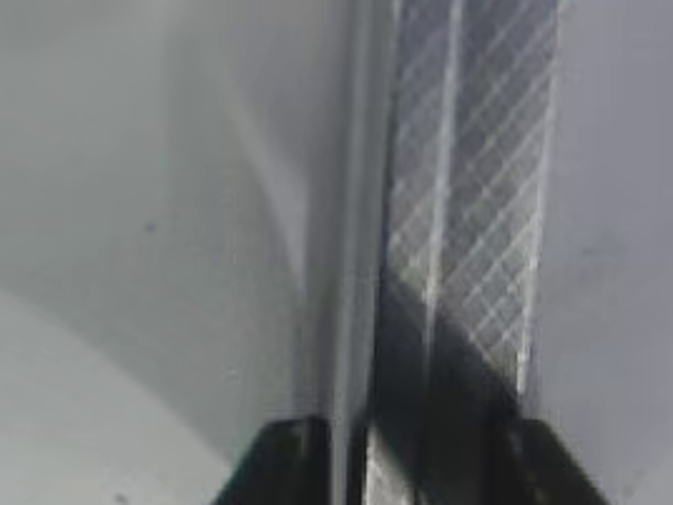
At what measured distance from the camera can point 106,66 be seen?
0.097m

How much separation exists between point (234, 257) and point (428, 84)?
0.022m

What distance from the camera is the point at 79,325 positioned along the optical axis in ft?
0.351

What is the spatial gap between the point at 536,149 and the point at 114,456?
0.152 ft

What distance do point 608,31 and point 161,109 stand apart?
37 mm

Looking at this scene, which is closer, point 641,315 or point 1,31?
point 1,31

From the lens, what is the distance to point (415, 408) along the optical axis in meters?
0.110

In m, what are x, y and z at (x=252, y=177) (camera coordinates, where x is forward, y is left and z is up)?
(0.102, 0.007, 0.006)

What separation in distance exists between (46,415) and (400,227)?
0.115 feet

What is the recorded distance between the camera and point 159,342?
0.108 m

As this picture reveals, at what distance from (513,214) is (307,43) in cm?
2.3

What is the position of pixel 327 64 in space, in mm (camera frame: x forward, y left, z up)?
(99, 1, 15)

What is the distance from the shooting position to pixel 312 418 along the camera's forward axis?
0.383ft

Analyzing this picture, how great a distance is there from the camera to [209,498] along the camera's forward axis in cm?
11.6

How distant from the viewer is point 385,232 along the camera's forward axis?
0.104 meters

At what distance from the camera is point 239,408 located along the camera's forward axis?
0.112 metres

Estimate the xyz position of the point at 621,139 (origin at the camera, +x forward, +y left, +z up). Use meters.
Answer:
(0.106, -0.025, 0.010)

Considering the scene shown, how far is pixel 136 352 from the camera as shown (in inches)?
4.27

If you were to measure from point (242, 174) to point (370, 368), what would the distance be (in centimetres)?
2.1
